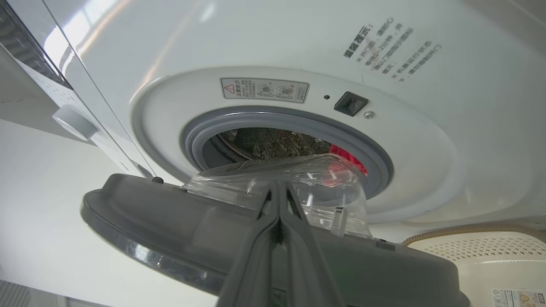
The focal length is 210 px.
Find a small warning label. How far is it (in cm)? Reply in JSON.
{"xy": [239, 88], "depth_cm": 19.9}
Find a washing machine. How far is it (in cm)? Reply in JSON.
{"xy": [402, 81], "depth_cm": 13.7}
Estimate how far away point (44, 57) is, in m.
0.186
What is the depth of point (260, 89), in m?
0.196
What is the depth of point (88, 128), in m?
0.307
